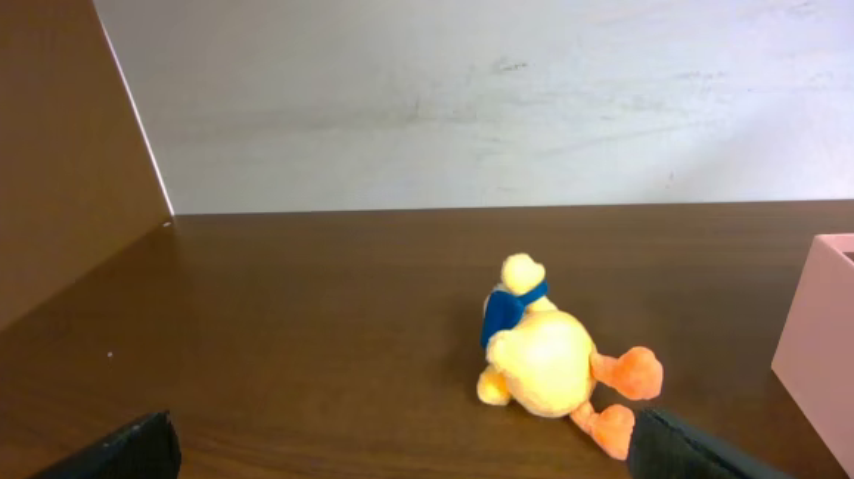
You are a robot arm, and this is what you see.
If I slice the image with a vertical cut through the gripper, which piece, left or right, would not contain the plush duck? left
From the camera's perspective, should a hand pushing the plush duck sideways toward the gripper start on its right or left side? right
